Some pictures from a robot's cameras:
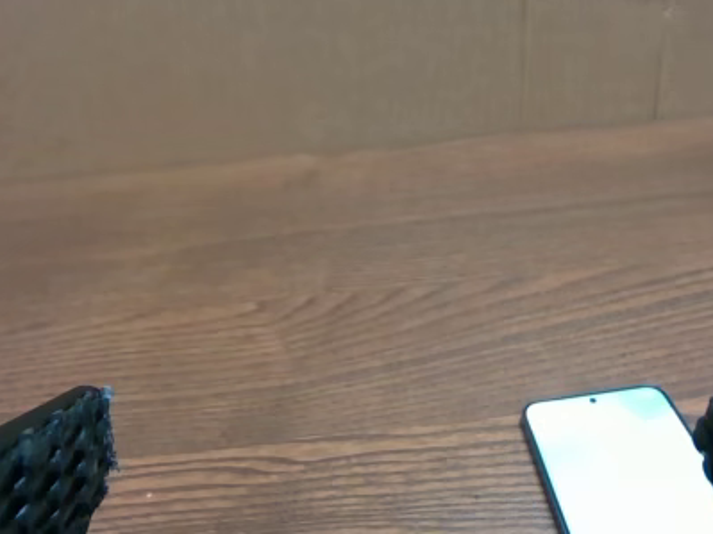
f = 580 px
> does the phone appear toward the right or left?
right
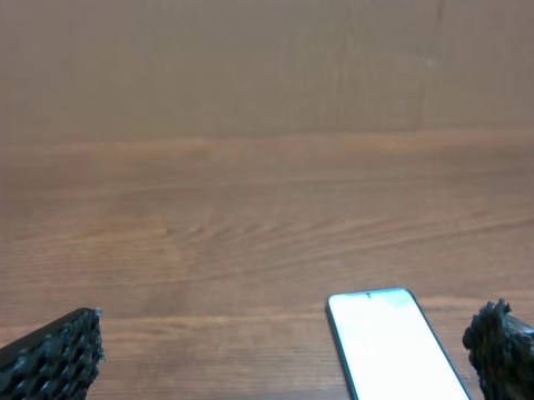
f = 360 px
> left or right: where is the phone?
right
